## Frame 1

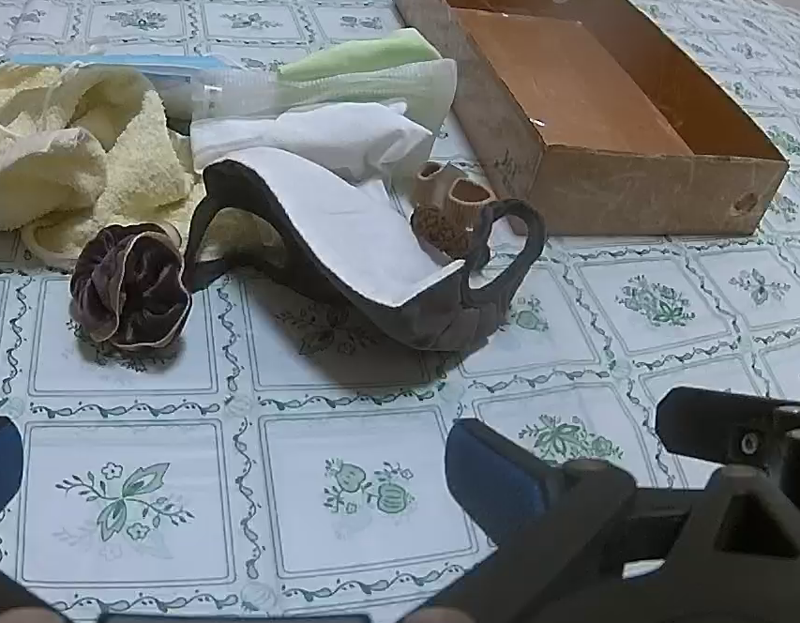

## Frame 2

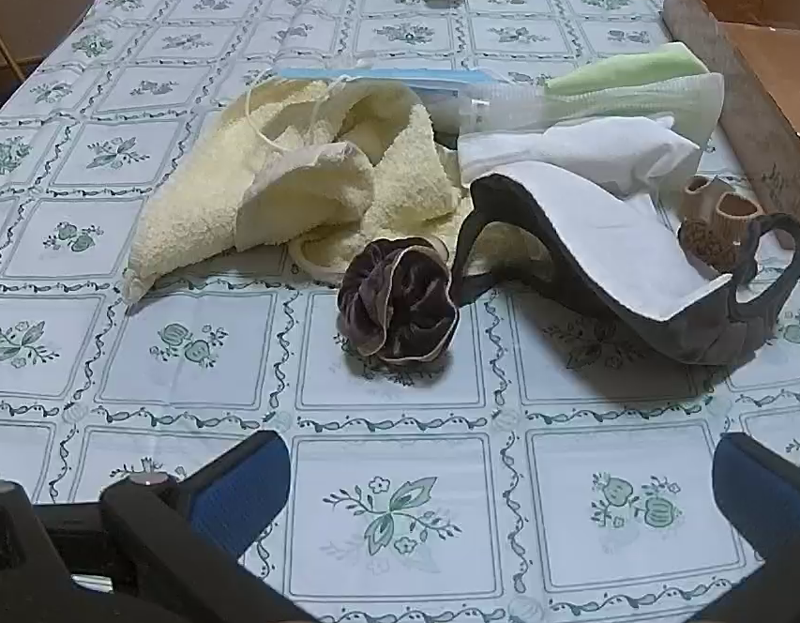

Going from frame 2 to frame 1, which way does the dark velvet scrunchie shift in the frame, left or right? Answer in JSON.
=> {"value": "left"}
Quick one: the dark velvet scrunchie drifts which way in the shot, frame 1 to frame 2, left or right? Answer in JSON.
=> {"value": "right"}
